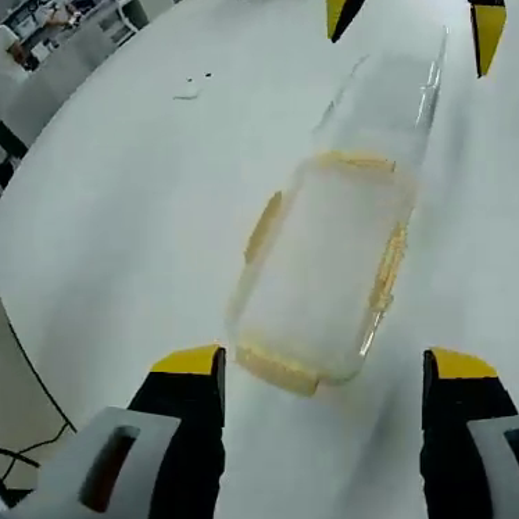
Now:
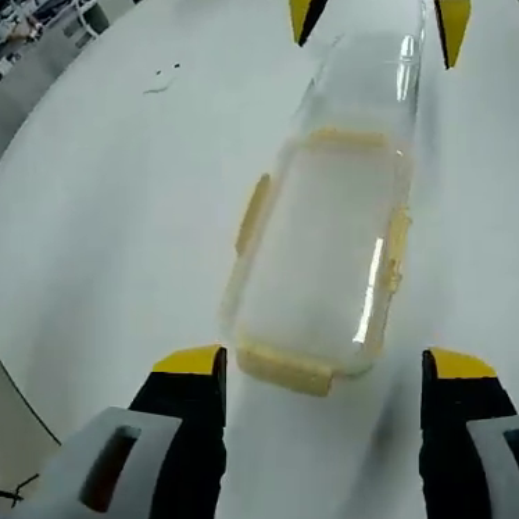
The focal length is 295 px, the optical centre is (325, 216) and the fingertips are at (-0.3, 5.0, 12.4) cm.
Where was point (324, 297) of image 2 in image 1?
[321, 308]
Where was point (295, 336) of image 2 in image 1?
[291, 341]
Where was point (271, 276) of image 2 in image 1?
[275, 284]
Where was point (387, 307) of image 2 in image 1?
[375, 324]
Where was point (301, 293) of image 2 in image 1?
[300, 302]
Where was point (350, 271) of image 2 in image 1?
[347, 286]
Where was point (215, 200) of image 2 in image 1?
[232, 208]
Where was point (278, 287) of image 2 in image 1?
[280, 295]
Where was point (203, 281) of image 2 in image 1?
[214, 280]
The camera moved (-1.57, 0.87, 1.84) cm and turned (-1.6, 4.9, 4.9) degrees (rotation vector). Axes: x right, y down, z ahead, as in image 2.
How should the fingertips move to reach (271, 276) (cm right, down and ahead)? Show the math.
In image 1: (275, 284)
Lens distortion: small
With the camera's turn undone = (275, 284) rotated by (1.6, -4.9, -4.9) degrees = (255, 282)
Shift in x = 255 - 271 = -16 px
Pixels from centre = 255 - 325 = -70 px
Depth = (focal length * move right - pixels from centre * move ahead) / shift = (295 * (-1.57) - (-70) * 1.84) / (-16) = (-463.15 - (-128.8)) / (-16) = -334.35 / (-16) = 20.9 cm
Right of the camera ~ -3.9 cm
Down from the camera ~ 4.4 cm
Offset = (right, down, depth) - fingertips = (-3.9, 4.4, 20.9) - (-0.3, 5.0, 12.4) = (-3.6, -0.6, 8.5) cm
Between the fingers? no
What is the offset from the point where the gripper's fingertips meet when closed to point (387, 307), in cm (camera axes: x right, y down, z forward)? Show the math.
In image 1: (375, 324)
Lens distortion: small
With the camera's turn undone = (375, 324) rotated by (1.6, -4.9, -4.9) degrees = (357, 310)
Shift in x = 357 - 387 = -30 px
Pixels from centre = 357 - 325 = 32 px
Depth = (focal length * move right - pixels from centre * move ahead) / shift = (295 * (-1.57) - 32 * 1.84) / (-30) = (-463.15 - 58.88) / (-30) = -522.03 / (-30) = 17.4 cm
Right of the camera ~ 3.9 cm
Down from the camera ~ 5.6 cm
Offset = (right, down, depth) - fingertips = (3.9, 5.6, 17.4) - (-0.3, 5.0, 12.4) = (4.2, 0.6, 5.0) cm
Between the fingers? no
